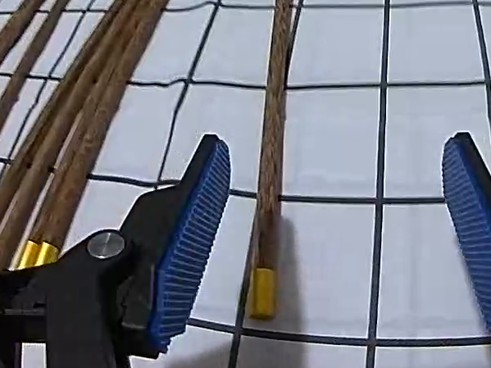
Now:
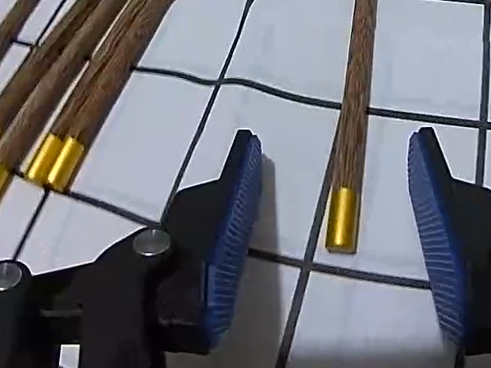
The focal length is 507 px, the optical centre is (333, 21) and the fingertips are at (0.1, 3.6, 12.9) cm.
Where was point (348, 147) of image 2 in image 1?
[262, 232]
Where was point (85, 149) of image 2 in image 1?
[59, 249]
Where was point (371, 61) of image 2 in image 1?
[281, 153]
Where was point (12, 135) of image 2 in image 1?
out of view
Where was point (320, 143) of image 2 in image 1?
[242, 230]
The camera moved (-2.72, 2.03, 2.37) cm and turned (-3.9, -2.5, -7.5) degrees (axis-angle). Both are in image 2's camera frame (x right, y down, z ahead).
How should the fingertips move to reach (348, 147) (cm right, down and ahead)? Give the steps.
In image 1: (262, 232)
Lens distortion: too large to triangulate
Depth ≈ 13.2 cm
Right of the camera = (x - centre x) · depth / focal length = (348 - 333) · 13.2 / 507 = 0.4 cm
Down from the camera = (y - centre y) · depth / focal length = (147 - 21) · 13.2 / 507 = 3.3 cm
From the fingertips = (right, down, depth) - fingertips = (0.4, 3.3, 13.2) - (0.1, 3.6, 12.9) = (0.3, -0.3, 0.3) cm
Between the fingers? yes
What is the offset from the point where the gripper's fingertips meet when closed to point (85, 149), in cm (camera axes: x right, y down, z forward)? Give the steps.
In image 1: (59, 249)
Lens distortion: too large to triangulate
Depth ≈ 13.4 cm
Right of the camera ≈ -7.4 cm
Down from the camera ≈ 3.8 cm
From the fingertips = (right, down, depth) - fingertips = (-7.4, 3.8, 13.4) - (0.1, 3.6, 12.9) = (-7.5, 0.2, 0.5) cm
Between the fingers? no
